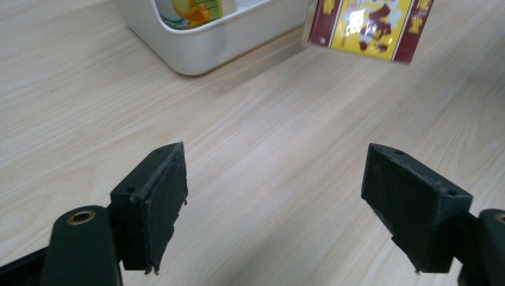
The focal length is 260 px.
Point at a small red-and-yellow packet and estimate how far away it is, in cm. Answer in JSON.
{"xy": [372, 28], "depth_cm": 13.3}
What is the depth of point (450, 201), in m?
0.07
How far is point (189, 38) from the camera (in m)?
0.19
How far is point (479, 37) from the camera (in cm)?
28.9
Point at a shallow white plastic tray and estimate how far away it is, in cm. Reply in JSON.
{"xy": [195, 49], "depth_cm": 20.0}
